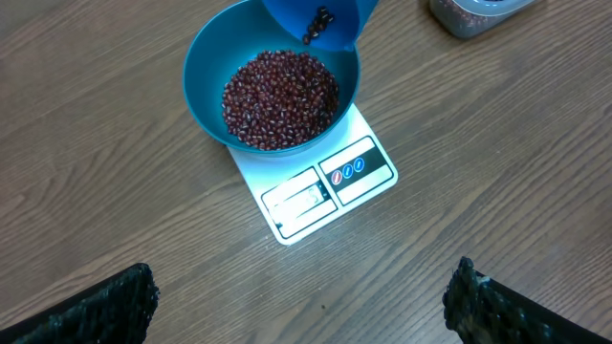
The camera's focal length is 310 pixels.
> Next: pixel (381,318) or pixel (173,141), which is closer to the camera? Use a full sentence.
Between pixel (381,318) and pixel (173,141), the one closer to the camera is pixel (381,318).
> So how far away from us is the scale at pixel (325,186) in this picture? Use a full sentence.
In this image, the depth of the scale at pixel (325,186) is roughly 34.2 cm.
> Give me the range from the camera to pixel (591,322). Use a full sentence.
Seen from the camera, pixel (591,322) lies at a depth of 31.0 cm.
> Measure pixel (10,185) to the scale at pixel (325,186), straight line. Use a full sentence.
Pixel (10,185) and the scale at pixel (325,186) are 39.1 cm apart.
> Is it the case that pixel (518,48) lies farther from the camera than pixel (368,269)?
yep
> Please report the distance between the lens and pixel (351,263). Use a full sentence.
Looking through the camera, pixel (351,263) is about 33.6 cm away.
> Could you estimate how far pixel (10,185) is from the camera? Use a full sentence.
The distance between the lens and pixel (10,185) is 38.2 cm.
